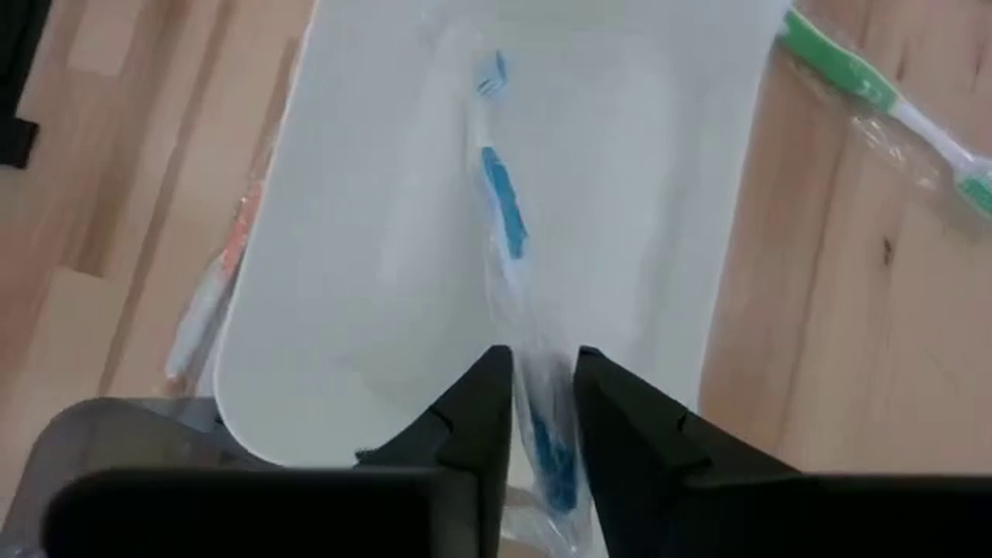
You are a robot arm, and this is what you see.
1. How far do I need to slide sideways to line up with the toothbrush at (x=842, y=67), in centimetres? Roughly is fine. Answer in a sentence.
Taken left-right from the claw, the toothbrush at (x=842, y=67) is located 13 cm to the right.
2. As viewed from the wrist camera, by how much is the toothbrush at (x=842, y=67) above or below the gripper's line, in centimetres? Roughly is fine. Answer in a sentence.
To bring the jaws onto the toothbrush at (x=842, y=67) vertically in the wrist view, the gripper should travel 7 cm up.
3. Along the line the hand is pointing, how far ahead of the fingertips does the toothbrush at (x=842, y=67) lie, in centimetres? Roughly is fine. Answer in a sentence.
In the gripper's forward direction, the gap from the tips to the toothbrush at (x=842, y=67) measures 12 cm.
